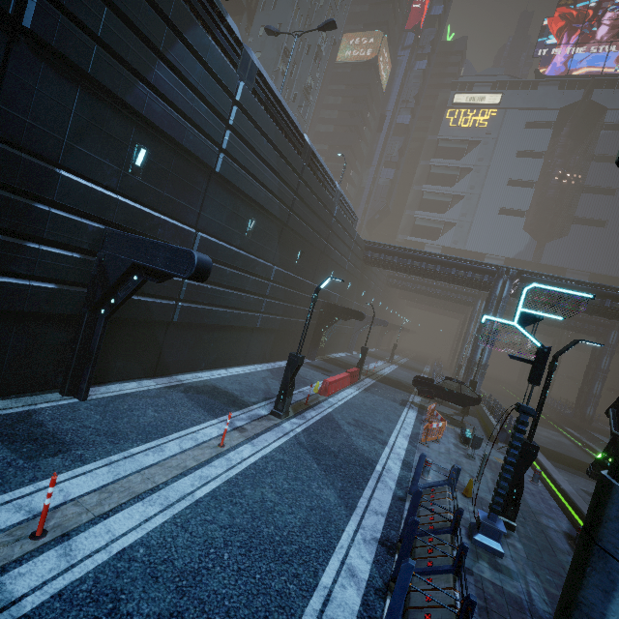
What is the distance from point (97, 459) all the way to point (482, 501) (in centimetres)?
1093

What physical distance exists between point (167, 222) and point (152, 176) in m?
1.47

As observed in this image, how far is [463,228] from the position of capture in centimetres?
6525

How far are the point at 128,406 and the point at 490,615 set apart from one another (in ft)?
32.3

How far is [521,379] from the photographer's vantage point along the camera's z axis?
207ft

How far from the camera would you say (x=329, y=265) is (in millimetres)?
25078

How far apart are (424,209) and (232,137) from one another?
6584 centimetres

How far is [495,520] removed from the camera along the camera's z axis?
7.64m

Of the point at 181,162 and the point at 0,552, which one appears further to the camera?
the point at 181,162

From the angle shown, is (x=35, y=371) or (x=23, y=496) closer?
(x=23, y=496)

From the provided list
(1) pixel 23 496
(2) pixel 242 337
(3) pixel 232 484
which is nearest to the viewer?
(1) pixel 23 496

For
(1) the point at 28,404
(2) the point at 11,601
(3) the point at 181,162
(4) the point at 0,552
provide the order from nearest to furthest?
(2) the point at 11,601, (4) the point at 0,552, (1) the point at 28,404, (3) the point at 181,162

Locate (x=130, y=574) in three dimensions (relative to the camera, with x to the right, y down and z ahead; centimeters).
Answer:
(-261, 386, 450)

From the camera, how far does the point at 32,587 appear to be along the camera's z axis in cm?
400

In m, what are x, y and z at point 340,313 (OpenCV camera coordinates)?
(2.50, 0.35, 24.58)

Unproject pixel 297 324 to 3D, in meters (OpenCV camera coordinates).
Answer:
(-0.87, 1.07, 22.16)

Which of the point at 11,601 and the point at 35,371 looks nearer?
the point at 11,601

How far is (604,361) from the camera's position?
3516 cm

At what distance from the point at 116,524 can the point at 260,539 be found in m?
2.52

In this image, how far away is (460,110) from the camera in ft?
221

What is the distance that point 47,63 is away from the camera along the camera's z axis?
6.96 m

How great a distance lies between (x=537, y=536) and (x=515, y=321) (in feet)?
20.6

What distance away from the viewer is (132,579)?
175 inches
